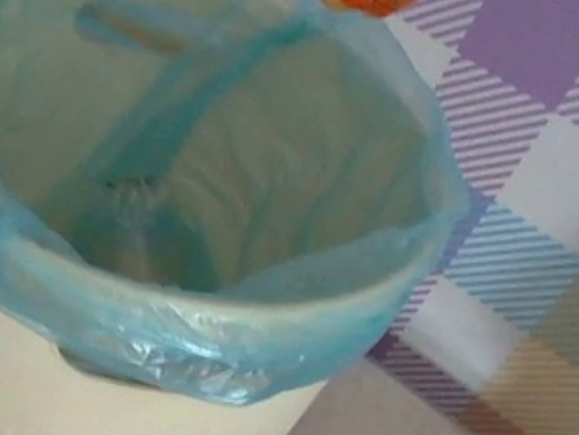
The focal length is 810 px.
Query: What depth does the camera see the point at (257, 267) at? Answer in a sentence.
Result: The scene depth at the point at (257, 267) is 0.529 metres.
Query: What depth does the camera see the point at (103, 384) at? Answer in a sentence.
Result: The scene depth at the point at (103, 384) is 0.300 metres.
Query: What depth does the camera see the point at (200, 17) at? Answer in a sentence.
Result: The scene depth at the point at (200, 17) is 0.475 metres.
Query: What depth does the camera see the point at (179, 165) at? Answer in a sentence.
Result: The scene depth at the point at (179, 165) is 0.527 metres.
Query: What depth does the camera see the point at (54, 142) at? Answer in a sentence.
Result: The scene depth at the point at (54, 142) is 0.493 metres.
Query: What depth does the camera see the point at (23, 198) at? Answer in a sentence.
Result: The scene depth at the point at (23, 198) is 0.499 metres.
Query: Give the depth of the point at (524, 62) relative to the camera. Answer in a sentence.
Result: From the look of it, the point at (524, 62) is 0.625 metres from the camera.
